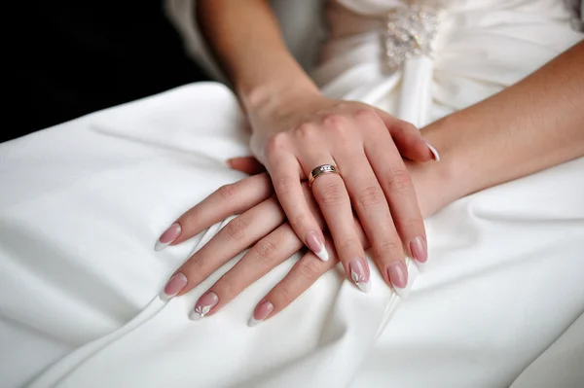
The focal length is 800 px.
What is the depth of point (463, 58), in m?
0.627
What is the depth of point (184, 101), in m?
0.647
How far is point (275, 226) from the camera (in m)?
0.529
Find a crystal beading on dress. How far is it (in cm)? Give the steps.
Position in the image: (409, 33)
Edge pixels: (385, 63), (430, 7)
Span in the image = sqrt((430 - 385)**2 + (63 - 7)**2) = 72 px
Physical span ~ 5.8 cm
Distance from the camera = focal length * physical span / span in the image = 800 * 5.8 / 72 = 64.4 cm
